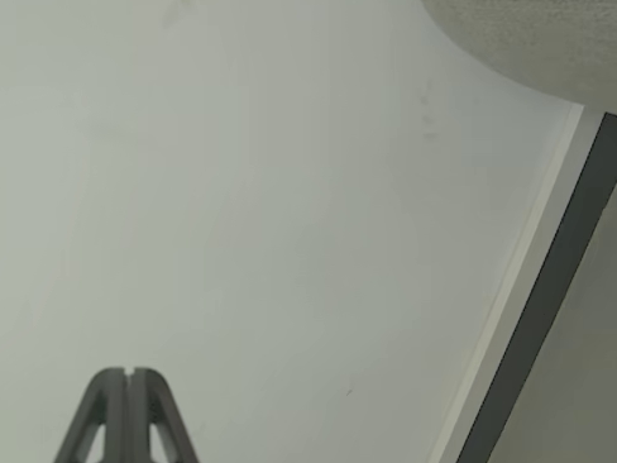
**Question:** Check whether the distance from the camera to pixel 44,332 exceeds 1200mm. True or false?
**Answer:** False

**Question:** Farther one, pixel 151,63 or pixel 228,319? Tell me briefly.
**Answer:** Out of pixel 151,63 and pixel 228,319, the one further from the camera is pixel 228,319.

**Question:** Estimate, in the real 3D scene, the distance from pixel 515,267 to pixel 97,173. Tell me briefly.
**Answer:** Measured point to point, pixel 515,267 and pixel 97,173 are 413mm apart.

